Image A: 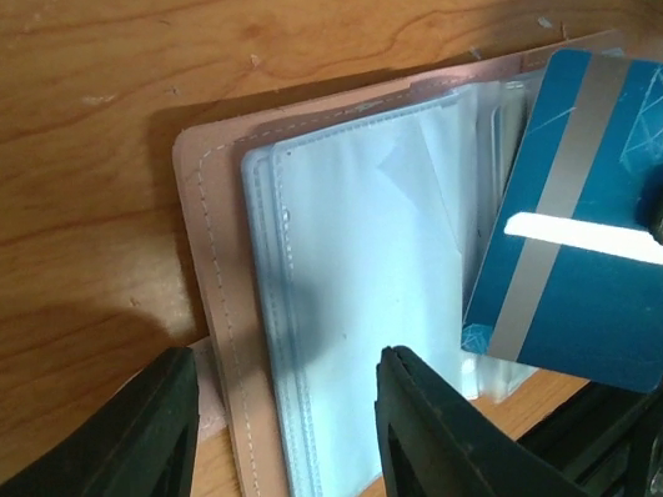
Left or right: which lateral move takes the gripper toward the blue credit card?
right
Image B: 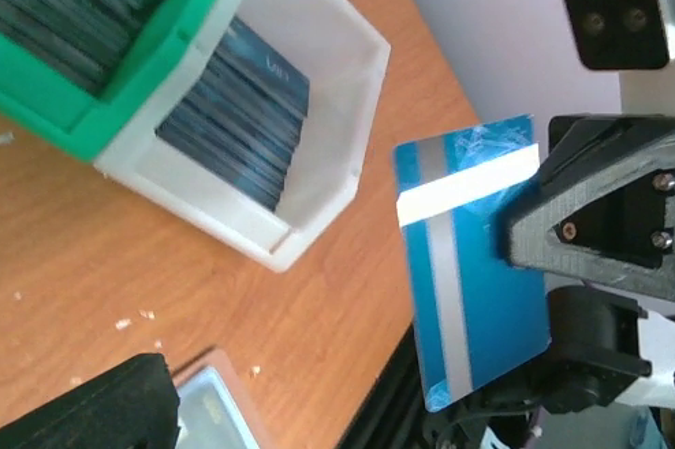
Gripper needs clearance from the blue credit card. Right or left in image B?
left
